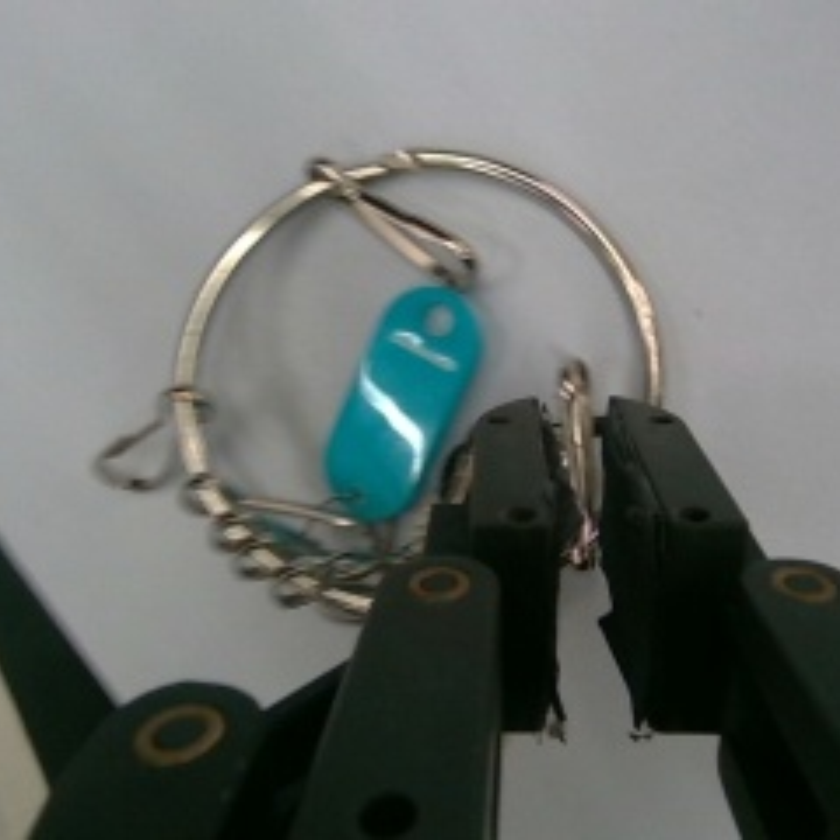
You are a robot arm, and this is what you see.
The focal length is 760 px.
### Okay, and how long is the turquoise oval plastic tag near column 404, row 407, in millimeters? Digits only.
48

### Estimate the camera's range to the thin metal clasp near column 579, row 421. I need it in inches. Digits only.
5.7

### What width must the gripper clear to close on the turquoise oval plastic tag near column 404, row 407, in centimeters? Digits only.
2.1

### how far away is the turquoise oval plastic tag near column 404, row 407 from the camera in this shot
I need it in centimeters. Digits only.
14.8

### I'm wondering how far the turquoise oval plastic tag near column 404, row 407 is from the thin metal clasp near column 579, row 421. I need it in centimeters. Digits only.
3.4

